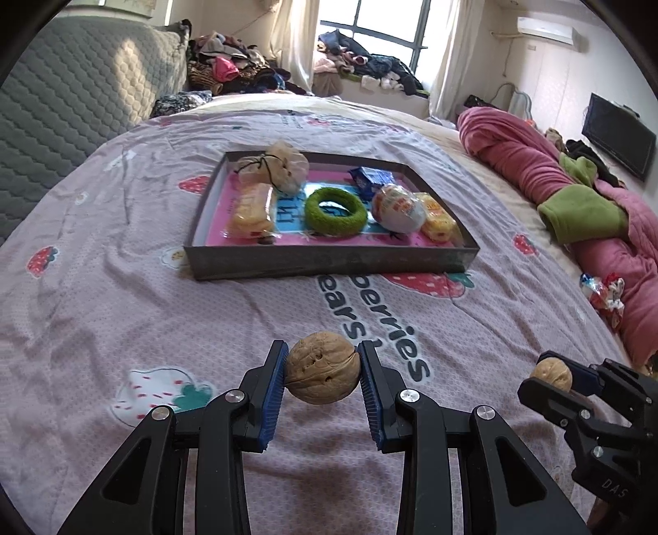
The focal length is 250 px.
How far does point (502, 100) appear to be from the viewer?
2.020 meters

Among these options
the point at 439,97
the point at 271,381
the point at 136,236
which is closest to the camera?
the point at 271,381

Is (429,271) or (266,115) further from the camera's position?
(266,115)

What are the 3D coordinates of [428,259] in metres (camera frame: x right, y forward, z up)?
(0.104, 0.240, 0.022)

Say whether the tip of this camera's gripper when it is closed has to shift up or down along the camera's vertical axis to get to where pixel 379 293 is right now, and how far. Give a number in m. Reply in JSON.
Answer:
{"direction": "up", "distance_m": 0.025}

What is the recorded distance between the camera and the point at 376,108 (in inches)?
48.82

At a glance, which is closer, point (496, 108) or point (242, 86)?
point (242, 86)

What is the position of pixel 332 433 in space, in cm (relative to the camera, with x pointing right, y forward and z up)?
(0.4, 12.8, -8.6)

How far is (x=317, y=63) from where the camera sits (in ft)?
5.753

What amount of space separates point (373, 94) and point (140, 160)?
2.666 m

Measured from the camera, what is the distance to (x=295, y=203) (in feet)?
0.981

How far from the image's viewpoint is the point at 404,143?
0.561 meters

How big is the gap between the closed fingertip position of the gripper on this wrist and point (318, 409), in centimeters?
4.2

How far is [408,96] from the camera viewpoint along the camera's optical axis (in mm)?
2159

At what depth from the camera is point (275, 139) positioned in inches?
17.49

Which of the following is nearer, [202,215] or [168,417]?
[168,417]

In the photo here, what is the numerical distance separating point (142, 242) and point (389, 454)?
0.285 metres

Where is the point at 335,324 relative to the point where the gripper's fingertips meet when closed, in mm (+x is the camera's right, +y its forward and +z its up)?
(8, 62, 3)

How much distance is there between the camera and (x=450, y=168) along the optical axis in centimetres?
52.4

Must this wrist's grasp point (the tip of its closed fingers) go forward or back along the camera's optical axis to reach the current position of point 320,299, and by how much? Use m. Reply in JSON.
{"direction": "forward", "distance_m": 0.080}

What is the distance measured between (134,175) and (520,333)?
57.9 centimetres

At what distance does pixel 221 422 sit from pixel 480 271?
30.4cm

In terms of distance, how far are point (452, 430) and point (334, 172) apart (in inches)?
15.21

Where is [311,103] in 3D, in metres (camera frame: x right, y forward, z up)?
(-0.066, 1.015, 0.869)

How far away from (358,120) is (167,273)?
80.0 cm

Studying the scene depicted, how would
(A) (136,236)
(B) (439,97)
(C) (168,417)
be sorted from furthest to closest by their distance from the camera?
(B) (439,97) → (A) (136,236) → (C) (168,417)

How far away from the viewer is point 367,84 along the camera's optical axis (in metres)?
2.046
